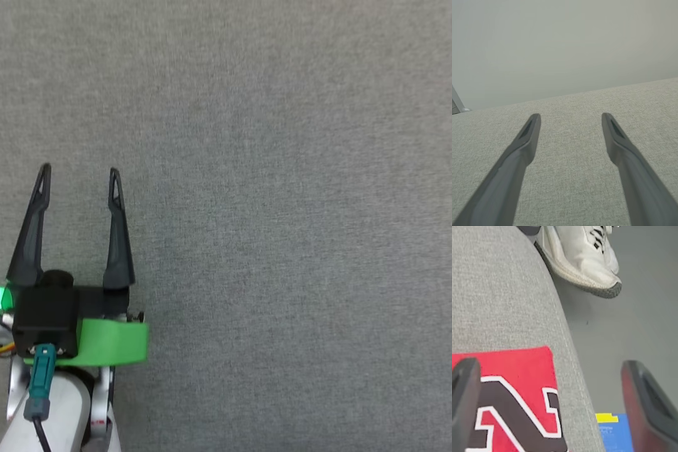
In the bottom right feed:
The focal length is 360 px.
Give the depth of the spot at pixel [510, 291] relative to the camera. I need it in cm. 29.4
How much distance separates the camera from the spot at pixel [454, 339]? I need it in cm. 24.2
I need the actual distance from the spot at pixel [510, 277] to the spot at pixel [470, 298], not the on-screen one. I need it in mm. 50
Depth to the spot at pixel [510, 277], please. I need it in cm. 30.6
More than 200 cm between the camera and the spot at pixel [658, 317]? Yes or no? no
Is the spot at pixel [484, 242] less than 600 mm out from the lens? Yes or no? yes
